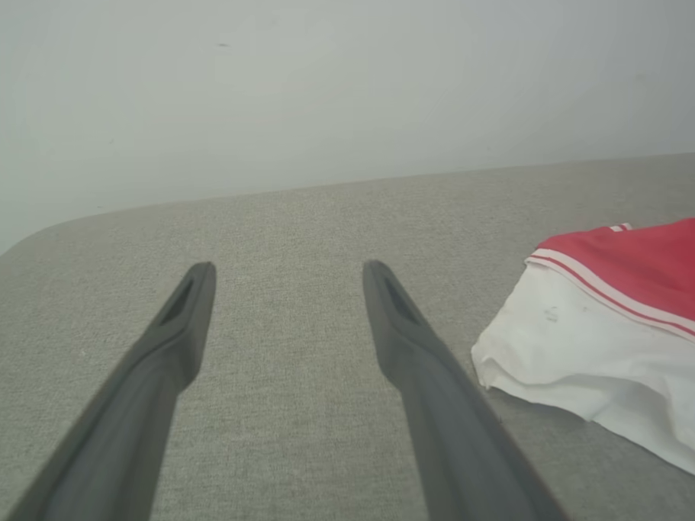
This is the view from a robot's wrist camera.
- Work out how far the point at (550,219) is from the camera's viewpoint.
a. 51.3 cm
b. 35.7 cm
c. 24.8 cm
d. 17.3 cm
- b. 35.7 cm
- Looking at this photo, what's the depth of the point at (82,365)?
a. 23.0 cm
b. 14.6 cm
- a. 23.0 cm
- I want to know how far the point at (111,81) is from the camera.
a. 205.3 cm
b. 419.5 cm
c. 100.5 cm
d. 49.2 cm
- d. 49.2 cm
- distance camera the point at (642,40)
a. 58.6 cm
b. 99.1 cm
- a. 58.6 cm
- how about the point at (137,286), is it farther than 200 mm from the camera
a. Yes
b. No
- a. Yes
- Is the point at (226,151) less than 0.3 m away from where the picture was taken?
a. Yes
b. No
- b. No
